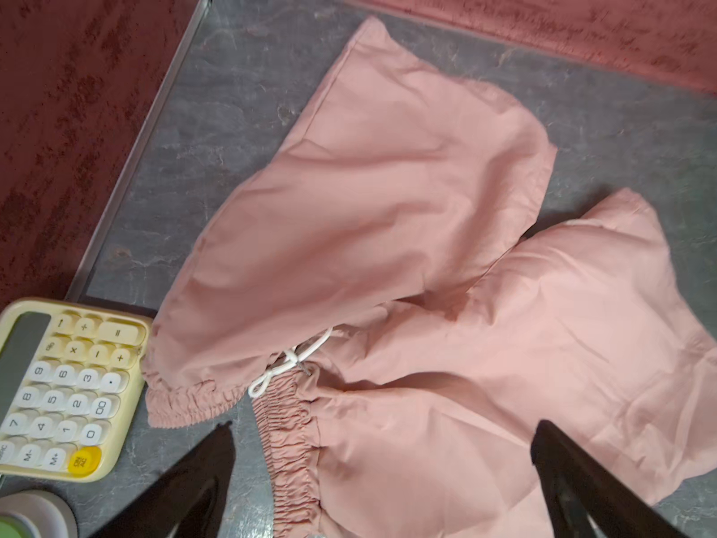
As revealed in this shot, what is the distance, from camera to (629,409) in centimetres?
29.5

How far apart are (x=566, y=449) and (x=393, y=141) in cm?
36.9

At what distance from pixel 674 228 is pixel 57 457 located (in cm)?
70.4

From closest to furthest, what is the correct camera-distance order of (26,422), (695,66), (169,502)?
1. (169,502)
2. (26,422)
3. (695,66)

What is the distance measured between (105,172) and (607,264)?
0.581 m

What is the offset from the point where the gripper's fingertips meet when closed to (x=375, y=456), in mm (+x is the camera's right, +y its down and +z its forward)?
(9, 106, 177)

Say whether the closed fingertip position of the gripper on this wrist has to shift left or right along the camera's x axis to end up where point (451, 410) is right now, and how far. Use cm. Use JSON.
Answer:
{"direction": "right", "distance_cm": 7.7}

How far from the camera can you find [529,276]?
285 mm

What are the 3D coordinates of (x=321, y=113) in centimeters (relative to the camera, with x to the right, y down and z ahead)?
(-4.4, -18.0, 37.8)

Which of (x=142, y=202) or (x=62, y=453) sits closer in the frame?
(x=62, y=453)

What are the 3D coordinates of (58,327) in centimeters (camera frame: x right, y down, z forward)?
(-25.9, 4.7, 28.6)

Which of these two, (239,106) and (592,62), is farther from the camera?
(592,62)

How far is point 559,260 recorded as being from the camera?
294 mm

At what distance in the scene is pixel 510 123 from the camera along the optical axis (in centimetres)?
39.0

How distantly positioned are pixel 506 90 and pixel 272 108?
334 millimetres

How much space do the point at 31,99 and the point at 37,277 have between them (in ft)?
0.511

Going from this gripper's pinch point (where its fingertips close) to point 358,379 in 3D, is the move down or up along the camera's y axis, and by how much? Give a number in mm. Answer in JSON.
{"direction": "down", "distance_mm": 44}

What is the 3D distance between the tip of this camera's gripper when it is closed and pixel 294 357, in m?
0.198

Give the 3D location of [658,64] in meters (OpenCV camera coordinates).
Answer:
(0.495, -0.315, 0.455)

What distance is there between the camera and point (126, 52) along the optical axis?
384 mm

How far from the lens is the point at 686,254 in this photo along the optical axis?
368 mm

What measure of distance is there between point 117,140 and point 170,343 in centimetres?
28.5

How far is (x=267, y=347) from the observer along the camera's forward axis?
0.255 m

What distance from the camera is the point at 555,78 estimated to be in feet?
1.437

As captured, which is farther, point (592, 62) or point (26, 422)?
point (592, 62)

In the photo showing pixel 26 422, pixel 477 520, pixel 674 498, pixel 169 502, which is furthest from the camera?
pixel 674 498

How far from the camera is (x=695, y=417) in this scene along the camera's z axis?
292 mm
